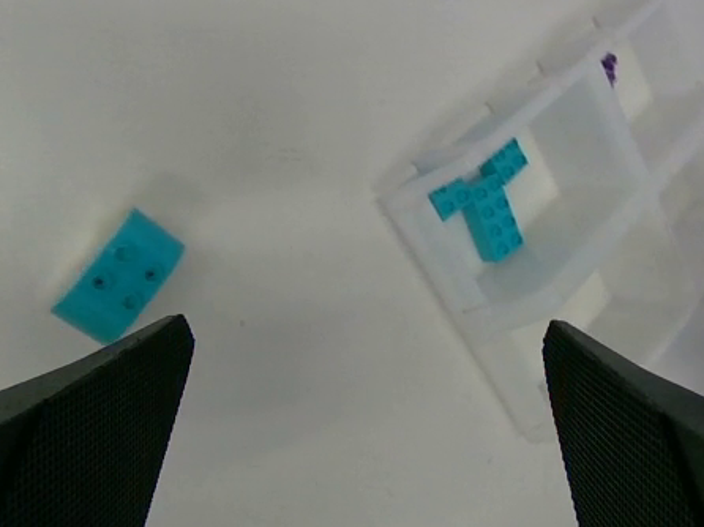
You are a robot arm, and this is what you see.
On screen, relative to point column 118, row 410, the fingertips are higher.
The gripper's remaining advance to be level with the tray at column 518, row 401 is 140 millimeters.
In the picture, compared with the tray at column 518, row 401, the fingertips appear higher.
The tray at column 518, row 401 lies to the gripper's right.
